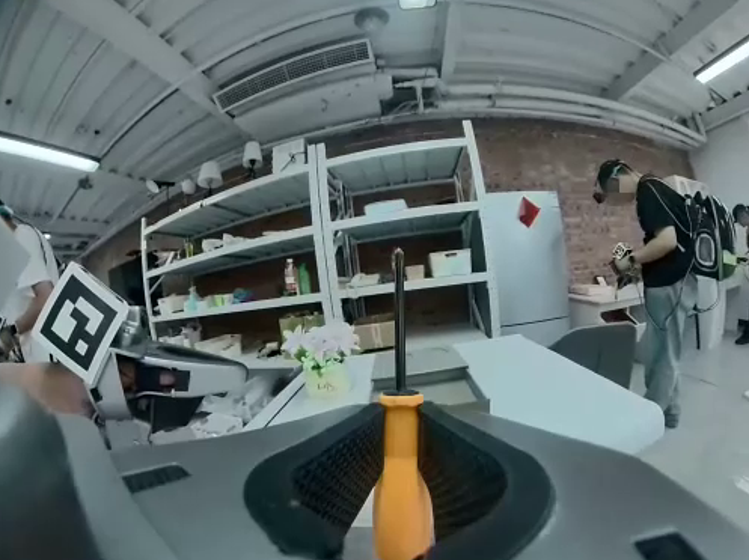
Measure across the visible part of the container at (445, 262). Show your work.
Physical size ≈ 24.0 cm
Edges: (430, 265), (471, 261)
Apparent size = √((471 − 430)² + (265 − 261)²) = 41 px
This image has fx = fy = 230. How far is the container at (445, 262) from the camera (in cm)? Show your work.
Depth = focal length × physical size / apparent size = 230 × 24.0 / 41 = 134.6 cm
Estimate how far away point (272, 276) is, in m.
2.029
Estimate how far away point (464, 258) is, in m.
1.287
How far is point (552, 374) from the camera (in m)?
0.486
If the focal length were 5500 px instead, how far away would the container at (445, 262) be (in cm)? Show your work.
Depth = focal length × physical size / apparent size = 5500 × 24.0 / 41 = 3219.5 cm
